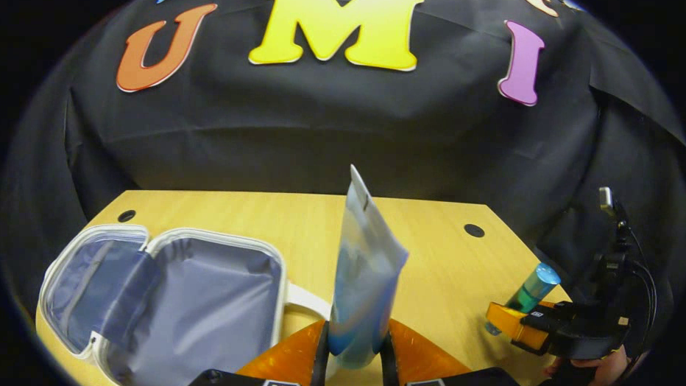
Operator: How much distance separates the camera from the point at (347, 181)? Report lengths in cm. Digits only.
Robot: 52.4
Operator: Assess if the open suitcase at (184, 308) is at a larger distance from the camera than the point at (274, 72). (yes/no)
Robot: No
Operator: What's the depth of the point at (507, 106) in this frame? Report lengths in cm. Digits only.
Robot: 42.7
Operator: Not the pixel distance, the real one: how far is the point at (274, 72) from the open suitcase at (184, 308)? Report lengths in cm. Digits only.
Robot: 47.4
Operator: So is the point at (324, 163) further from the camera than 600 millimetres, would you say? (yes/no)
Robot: No
